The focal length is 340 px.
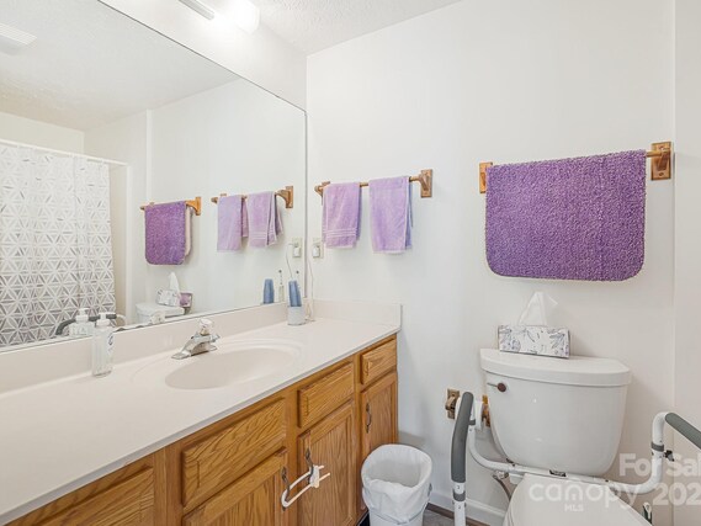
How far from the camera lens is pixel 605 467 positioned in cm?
113

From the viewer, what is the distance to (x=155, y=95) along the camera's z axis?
1.32m

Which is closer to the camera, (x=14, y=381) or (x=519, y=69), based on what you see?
(x=14, y=381)

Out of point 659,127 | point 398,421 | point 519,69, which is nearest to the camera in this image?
point 659,127

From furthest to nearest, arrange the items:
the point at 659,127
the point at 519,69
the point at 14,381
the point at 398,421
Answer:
the point at 398,421
the point at 519,69
the point at 659,127
the point at 14,381

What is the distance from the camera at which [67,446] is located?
656 mm

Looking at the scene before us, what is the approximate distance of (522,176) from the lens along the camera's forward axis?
1341 millimetres

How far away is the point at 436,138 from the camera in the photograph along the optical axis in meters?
1.59

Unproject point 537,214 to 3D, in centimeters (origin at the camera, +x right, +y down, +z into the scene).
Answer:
(73, -19, 131)

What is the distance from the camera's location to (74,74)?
1099 mm

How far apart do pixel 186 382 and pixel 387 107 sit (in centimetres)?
151

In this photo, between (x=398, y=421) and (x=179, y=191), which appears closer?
(x=179, y=191)

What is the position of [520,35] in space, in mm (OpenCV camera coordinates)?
(711, -952, 1413)

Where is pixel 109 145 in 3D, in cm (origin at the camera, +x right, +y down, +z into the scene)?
(-81, -39, 115)

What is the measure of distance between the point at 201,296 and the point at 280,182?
2.45ft

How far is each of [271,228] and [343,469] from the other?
45.6 inches

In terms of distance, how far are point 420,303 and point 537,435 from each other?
2.25 feet

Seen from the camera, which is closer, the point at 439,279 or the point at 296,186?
the point at 439,279

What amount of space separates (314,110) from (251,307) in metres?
1.17

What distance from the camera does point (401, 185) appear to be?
1.60 meters

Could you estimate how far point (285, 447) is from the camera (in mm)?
1015

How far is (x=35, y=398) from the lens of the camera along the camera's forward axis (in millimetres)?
892

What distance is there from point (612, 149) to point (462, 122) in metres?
0.58
